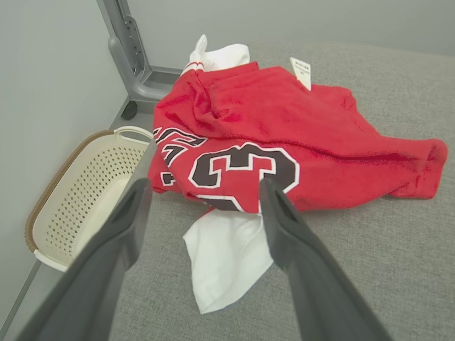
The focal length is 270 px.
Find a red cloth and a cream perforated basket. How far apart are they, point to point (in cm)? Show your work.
Red cloth: pixel (290, 133), depth ≈ 20.8 cm
Cream perforated basket: pixel (79, 198), depth ≈ 59.5 cm
Offset across the image ≈ 34.1 cm
Depth offset = 59.5 - 20.8 = 38.7 cm
Distance = √(offset across the image² + depth offset²) = √(34.1² + 38.7²) = 51.6 cm
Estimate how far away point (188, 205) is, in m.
0.257
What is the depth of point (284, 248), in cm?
7.9
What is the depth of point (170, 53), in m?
0.820
